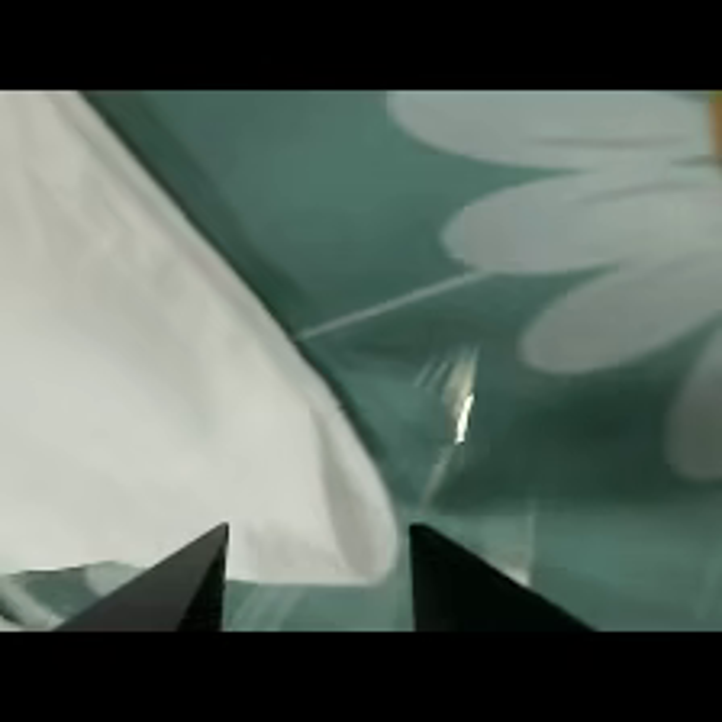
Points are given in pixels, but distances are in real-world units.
Measure the straight-line distance from the spot at pixel (572, 304) to the spot at pixel (546, 188). Reply in plain English. Answer: Straight line: 0.023 m.
How far does the camera sit from the spot at pixel (688, 311)? Reply in plain English. Answer: Looks like 0.121 m.
What distance separates the spot at pixel (211, 136) from the camera? Reply in plain English. Answer: 0.145 m or so.
Guess how far the spot at pixel (546, 304) is from the lens. Reply in plain English. Answer: The spot at pixel (546, 304) sits about 0.134 m away.
Give the depth of the spot at pixel (546, 188) relative to the camera. Reply in plain English. Answer: Maybe 0.119 m.
What's the range from the camera to the spot at pixel (369, 117)? Reply in plain English. Answer: I'd estimate 0.126 m.
What's the z-distance of the spot at pixel (269, 185) from the camera? Reply in plain English. Answer: Maybe 0.146 m.
Quick one: depth of the spot at pixel (572, 304)? Reply in plain English. Answer: The camera is 0.131 m from the spot at pixel (572, 304).
